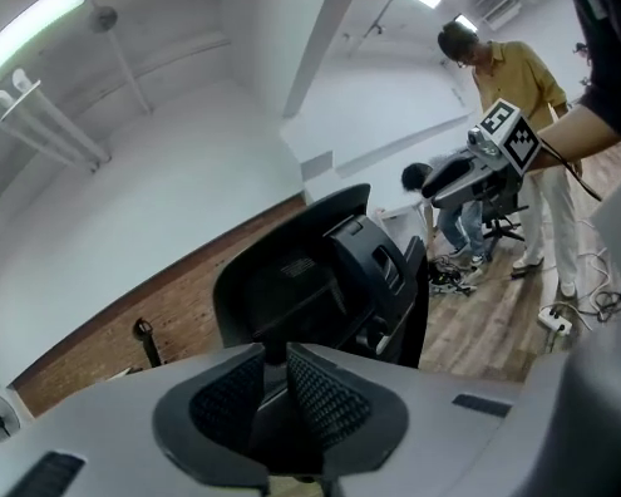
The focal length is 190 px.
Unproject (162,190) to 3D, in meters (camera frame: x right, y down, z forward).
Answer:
(-1.423, -0.582, 1.456)

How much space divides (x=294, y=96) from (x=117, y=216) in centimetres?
207.2

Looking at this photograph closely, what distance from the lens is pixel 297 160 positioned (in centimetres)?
171.6

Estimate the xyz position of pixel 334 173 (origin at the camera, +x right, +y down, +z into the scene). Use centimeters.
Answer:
(28.0, -83.2, 205.3)

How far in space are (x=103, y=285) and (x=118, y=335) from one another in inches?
23.57

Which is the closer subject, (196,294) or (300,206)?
(196,294)

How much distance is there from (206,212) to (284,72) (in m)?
1.453

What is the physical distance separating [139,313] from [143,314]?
0.045 m

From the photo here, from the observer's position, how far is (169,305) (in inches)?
61.44

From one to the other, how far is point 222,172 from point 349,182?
1.460 m

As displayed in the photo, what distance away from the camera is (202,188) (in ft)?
5.274

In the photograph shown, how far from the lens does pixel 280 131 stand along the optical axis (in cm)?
167.8

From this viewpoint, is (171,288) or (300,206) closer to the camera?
(171,288)

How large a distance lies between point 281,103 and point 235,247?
4.976 feet

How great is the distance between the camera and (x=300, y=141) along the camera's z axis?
5.718 ft

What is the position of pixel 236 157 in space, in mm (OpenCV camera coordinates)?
(-740, -950, 1735)

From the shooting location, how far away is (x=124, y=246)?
4.272 ft

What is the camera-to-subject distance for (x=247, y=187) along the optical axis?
177.3 cm

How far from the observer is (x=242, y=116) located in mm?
1769

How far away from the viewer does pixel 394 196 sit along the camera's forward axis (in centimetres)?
251.8

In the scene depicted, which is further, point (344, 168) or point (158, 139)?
point (344, 168)
